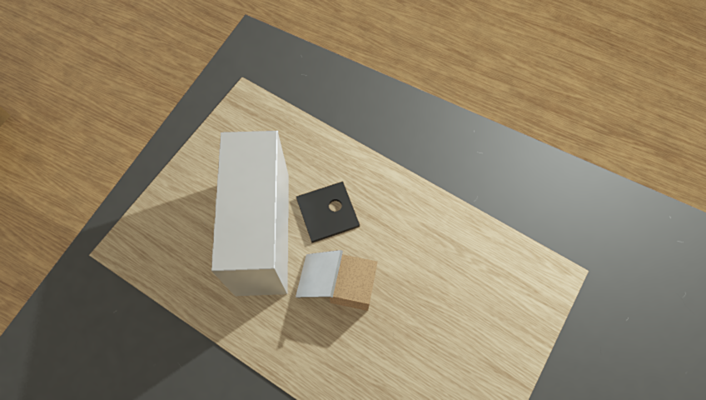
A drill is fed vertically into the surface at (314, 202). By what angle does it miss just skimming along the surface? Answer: approx. 90°
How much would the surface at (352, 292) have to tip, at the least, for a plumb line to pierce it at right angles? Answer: approx. 0°
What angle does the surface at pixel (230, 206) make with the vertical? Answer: approx. 90°
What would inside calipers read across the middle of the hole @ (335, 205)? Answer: approx. 20 millimetres
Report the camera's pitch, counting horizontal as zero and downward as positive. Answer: approx. 68°
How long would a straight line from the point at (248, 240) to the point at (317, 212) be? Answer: approx. 175 millimetres
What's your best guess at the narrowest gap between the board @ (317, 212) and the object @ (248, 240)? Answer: approx. 12 millimetres
